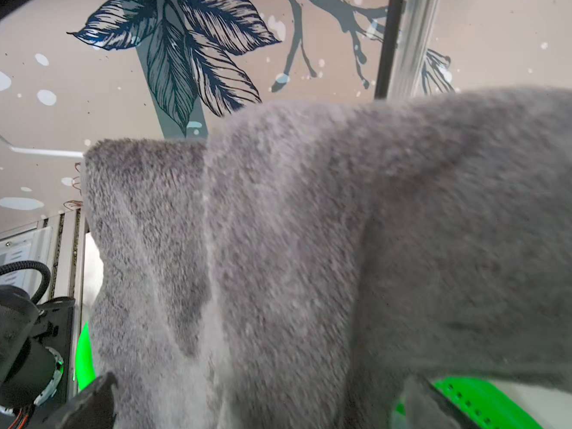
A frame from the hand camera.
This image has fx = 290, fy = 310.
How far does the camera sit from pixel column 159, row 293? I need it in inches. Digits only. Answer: 5.1
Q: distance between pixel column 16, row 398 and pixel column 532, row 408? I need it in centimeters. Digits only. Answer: 54.1
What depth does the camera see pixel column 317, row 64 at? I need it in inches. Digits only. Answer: 23.9
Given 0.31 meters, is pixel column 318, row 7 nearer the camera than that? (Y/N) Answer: N.
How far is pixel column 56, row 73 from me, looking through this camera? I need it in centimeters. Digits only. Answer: 41.6
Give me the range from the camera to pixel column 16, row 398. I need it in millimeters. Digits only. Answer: 281
